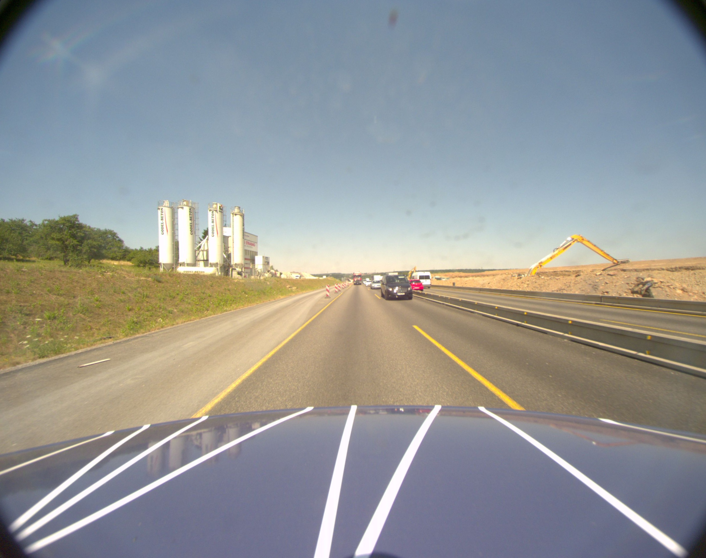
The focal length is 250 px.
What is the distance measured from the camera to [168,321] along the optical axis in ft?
41.5

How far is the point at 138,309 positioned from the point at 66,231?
68.4 meters

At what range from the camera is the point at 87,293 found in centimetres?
1132

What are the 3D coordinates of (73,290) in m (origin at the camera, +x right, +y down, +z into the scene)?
(-12.50, 0.40, 11.04)

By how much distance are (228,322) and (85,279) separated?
834 cm

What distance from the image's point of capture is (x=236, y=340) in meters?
7.36

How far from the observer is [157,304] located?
44.7ft

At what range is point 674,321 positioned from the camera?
27.4ft

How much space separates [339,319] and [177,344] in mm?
5612

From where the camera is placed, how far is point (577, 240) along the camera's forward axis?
3948 centimetres

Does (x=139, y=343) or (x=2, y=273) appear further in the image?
(x=2, y=273)

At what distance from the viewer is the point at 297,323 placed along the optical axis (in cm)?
1000

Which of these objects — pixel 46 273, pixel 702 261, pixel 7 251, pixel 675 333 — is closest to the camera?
pixel 675 333

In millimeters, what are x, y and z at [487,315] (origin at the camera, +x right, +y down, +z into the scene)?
(5025, 1292, 9376)

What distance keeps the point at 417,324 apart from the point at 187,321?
10377 mm

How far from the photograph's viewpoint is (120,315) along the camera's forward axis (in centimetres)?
1118

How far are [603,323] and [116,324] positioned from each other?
18578 mm

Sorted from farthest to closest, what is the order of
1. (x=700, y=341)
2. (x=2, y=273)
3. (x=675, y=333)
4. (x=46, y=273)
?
(x=46, y=273) > (x=2, y=273) > (x=675, y=333) > (x=700, y=341)

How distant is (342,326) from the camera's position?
8.92 m

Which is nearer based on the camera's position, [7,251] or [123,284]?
[123,284]

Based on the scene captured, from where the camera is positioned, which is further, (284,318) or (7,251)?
(7,251)

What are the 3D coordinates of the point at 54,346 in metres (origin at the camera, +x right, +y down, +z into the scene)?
(-8.02, 1.74, 6.63)

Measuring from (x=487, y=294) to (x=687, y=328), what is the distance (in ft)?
51.1
